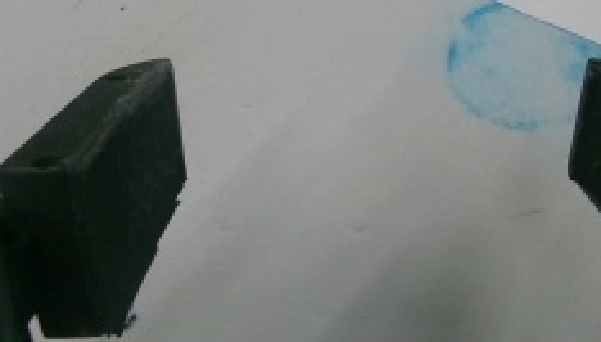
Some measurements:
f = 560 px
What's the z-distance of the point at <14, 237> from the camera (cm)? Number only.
7.8

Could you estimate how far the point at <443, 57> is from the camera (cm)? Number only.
16.2

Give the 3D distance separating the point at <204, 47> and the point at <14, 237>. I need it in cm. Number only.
12.4

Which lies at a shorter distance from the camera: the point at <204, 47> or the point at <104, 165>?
point at <104, 165>

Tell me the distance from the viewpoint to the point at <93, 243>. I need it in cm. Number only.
7.8

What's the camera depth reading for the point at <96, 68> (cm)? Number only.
19.8

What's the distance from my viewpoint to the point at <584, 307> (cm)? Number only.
11.8

